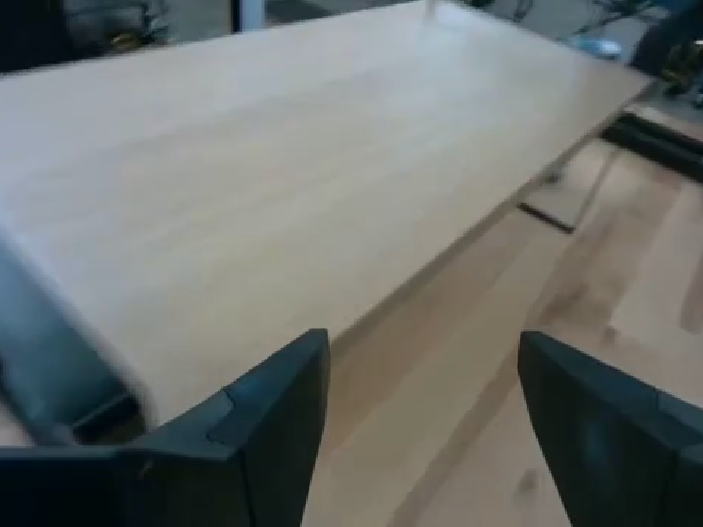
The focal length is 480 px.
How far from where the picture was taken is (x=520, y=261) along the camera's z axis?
387 mm

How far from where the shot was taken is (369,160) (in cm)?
19.7

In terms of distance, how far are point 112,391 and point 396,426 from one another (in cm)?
18.8

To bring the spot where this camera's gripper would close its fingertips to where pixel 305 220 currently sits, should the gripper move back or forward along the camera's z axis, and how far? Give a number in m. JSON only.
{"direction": "forward", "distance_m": 0.054}

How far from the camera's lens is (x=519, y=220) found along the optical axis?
1.411 feet

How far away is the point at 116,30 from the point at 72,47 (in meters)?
0.451

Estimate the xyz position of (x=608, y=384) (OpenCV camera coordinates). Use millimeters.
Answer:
(42, 20, 74)

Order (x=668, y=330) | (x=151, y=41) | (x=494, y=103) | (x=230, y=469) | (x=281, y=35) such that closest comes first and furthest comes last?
1. (x=230, y=469)
2. (x=494, y=103)
3. (x=281, y=35)
4. (x=668, y=330)
5. (x=151, y=41)

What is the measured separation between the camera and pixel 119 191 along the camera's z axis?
0.162 m

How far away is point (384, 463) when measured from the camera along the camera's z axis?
25.0cm

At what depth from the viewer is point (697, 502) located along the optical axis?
0.169 ft

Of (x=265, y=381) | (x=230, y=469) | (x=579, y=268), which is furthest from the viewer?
(x=579, y=268)

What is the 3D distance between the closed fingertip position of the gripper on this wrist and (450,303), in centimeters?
24.0

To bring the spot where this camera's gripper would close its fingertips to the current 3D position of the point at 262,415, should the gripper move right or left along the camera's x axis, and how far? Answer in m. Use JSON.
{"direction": "left", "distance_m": 0.030}

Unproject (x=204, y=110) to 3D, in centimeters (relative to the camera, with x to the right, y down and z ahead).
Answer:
(-6.4, -6.6, 21.1)

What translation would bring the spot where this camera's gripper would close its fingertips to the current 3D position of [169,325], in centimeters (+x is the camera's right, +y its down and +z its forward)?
(-6.3, -0.4, 1.5)

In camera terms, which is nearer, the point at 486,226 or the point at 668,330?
the point at 486,226

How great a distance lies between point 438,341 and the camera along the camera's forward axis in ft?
1.031

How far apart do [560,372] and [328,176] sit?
12.3cm

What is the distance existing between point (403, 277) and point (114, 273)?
8.2 centimetres

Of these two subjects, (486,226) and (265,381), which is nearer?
(265,381)

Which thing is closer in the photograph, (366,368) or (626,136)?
(366,368)

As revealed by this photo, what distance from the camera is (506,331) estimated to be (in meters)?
0.327

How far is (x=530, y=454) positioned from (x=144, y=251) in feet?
0.757

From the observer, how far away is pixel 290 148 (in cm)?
19.6

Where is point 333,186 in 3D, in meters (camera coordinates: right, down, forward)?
(-0.007, -0.029, 0.179)

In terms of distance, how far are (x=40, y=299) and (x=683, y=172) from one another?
0.642m
